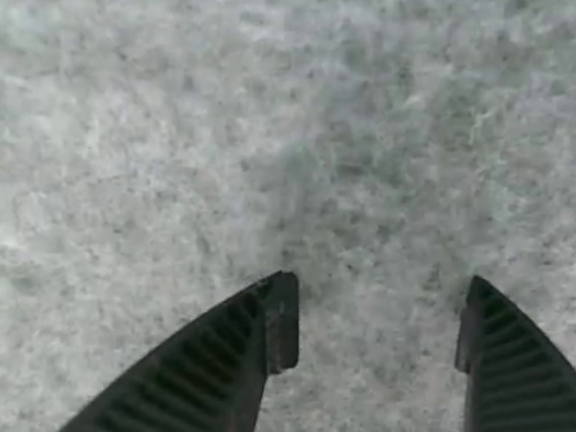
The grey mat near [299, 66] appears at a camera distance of 10.3 centimeters.
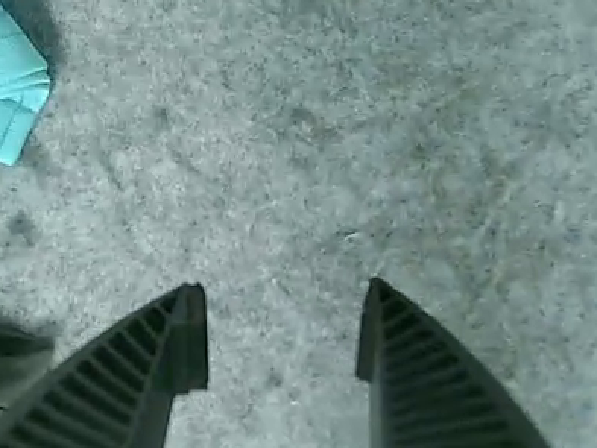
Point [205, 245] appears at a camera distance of 22.7 centimeters.
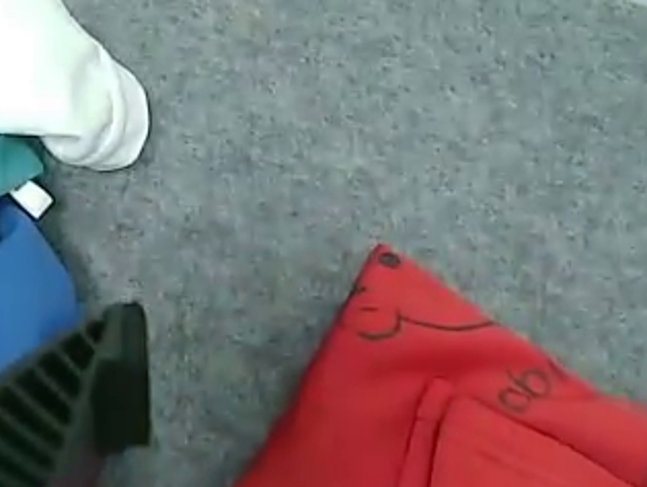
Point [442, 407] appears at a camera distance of 37.4 centimeters.
